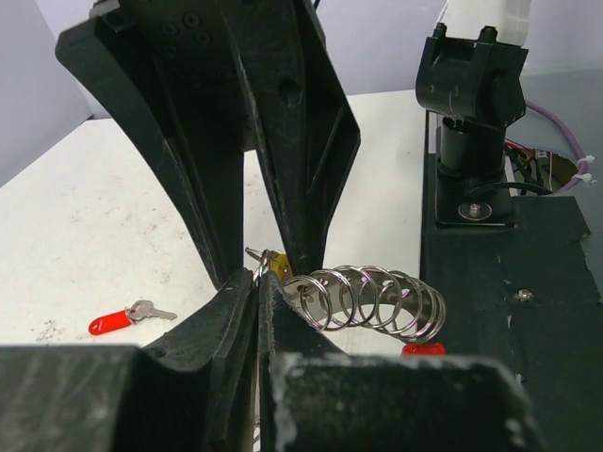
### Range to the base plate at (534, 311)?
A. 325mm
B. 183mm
A.

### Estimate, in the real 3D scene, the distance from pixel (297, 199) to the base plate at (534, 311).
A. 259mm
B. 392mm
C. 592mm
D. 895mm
A.

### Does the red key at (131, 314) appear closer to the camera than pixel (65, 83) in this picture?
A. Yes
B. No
A.

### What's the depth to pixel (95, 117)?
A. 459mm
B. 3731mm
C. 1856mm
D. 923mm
D.

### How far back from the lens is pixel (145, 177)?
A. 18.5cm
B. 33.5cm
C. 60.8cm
C.

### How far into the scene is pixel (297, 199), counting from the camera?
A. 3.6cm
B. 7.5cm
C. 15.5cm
C.

